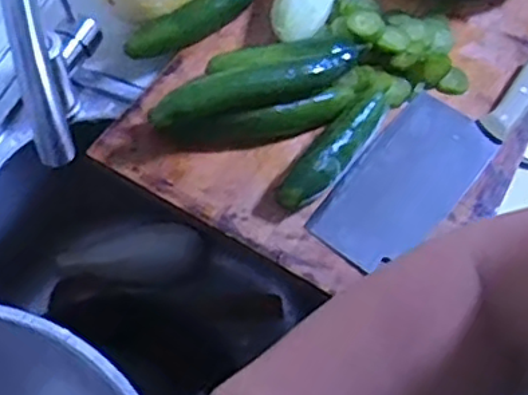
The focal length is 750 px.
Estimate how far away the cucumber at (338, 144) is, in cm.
64.3
